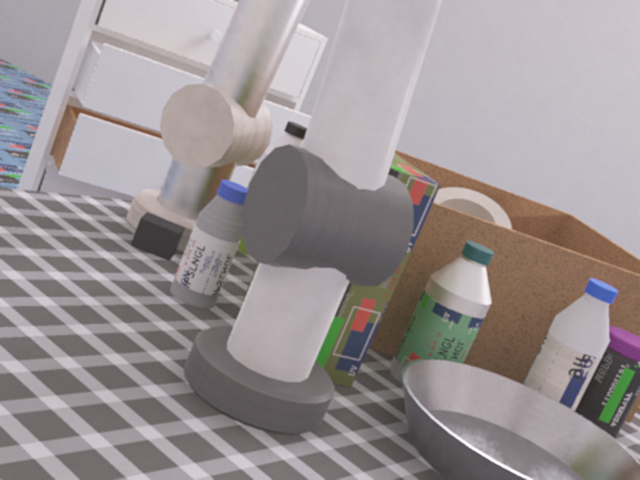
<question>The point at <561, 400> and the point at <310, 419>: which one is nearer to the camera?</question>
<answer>The point at <310, 419>.</answer>
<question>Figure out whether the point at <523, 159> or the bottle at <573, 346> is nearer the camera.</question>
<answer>The bottle at <573, 346>.</answer>
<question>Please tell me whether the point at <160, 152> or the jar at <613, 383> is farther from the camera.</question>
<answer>The point at <160, 152>.</answer>
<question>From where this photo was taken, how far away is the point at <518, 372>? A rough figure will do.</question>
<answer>Approximately 1.14 m.</answer>
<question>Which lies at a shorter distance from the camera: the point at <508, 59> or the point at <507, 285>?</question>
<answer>The point at <507, 285>.</answer>
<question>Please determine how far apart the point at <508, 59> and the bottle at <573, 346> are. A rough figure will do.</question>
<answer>Approximately 3.43 m.</answer>
